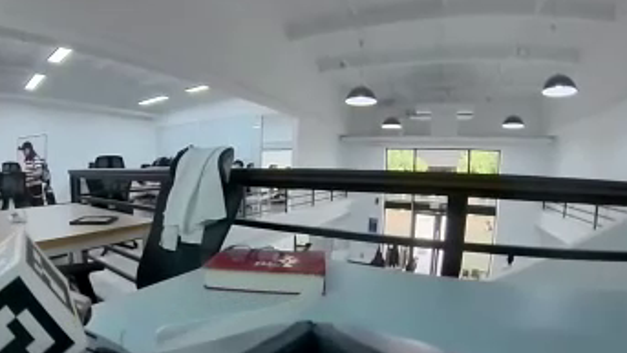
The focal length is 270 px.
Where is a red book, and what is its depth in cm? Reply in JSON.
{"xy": [267, 266], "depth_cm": 60.6}
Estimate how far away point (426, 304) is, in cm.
52.8
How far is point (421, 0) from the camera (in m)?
3.706
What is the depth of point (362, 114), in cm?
646.4
